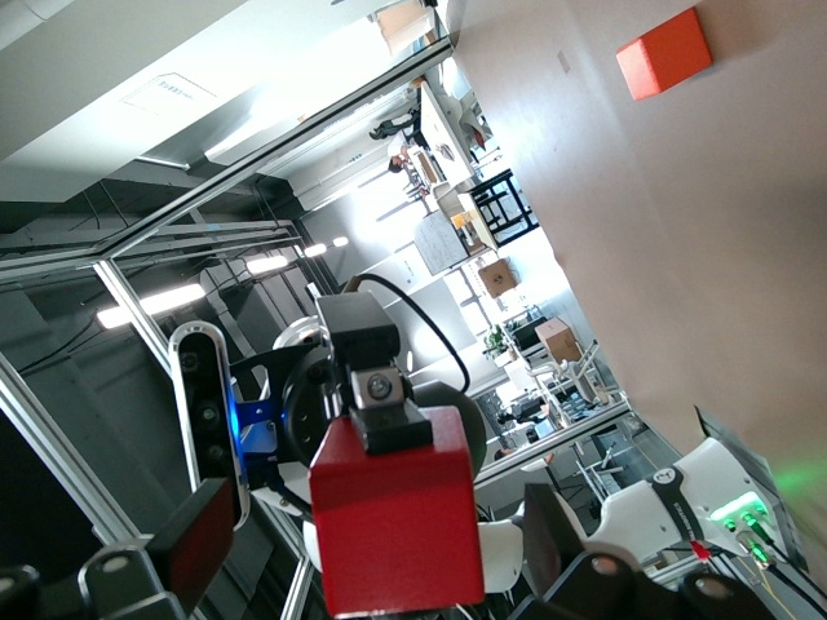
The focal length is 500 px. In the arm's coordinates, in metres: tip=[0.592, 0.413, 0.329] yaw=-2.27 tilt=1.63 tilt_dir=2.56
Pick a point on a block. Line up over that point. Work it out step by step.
Block: pixel (396, 518)
Spot straight below the gripper: (465, 452)
Gap right in the picture ~ 0.003 m
Gap up in the picture ~ 0.010 m, after correcting for the viewing angle (in raw pixels, the point is below the landing spot)
Picture right, in the arm's axes = (cos(yaw), sin(yaw)) = (cos(-2.27), sin(-2.27)) = (-0.644, -0.765)
Picture up, in the arm's axes = (-sin(yaw), cos(yaw)) = (0.765, -0.644)
Move = gap right * picture right + gap up * picture up = 0.003 * (-0.644, -0.765) + 0.010 * (0.765, -0.644) = (0.006, -0.009) m
New position = tip + move = (0.592, 0.413) + (0.006, -0.009) = (0.598, 0.404) m
Distance to move = sqrt(0.006**2 + (-0.009)**2) = 0.011 m
Lined up already (within 0.02 m)? 0.011 < 0.02, so yes
